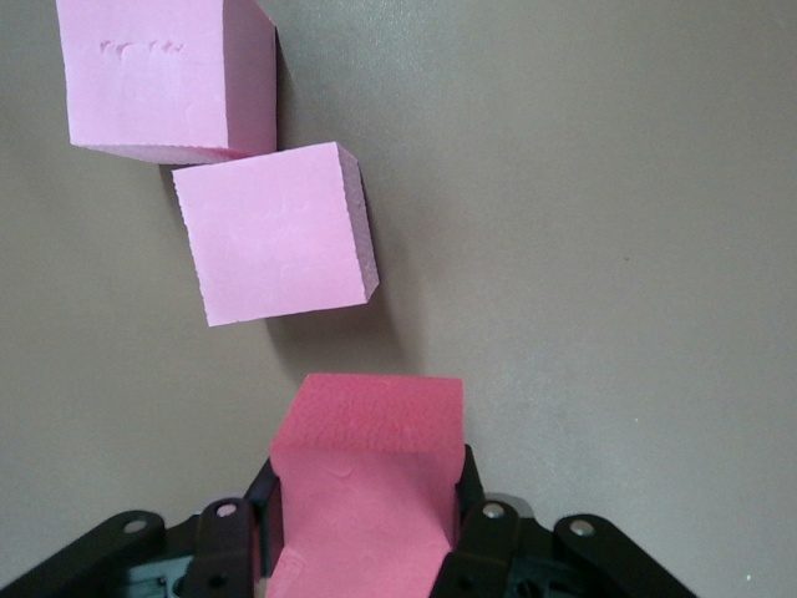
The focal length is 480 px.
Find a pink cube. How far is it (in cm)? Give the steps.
Position in the image: (369, 447)
Opposite edges: (282, 485), (455, 489)
Size in pixels = sqrt((455 - 282)^2 + (489 - 485)^2) = 173 px
Physical size ≈ 4.8 cm
Distance = focal length * physical size / size in pixels = 480 * 4.8 / 173 = 13.3 cm
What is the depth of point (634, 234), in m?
0.23
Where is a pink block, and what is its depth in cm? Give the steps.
Position in the image: (172, 80)
Opposite edges: (66, 81), (274, 81)
Size in pixels = 274 - 66 = 208 px
Physical size ≈ 8.0 cm
Distance = focal length * physical size / size in pixels = 480 * 8.0 / 208 = 18.5 cm
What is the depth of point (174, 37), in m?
0.17
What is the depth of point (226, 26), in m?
0.17
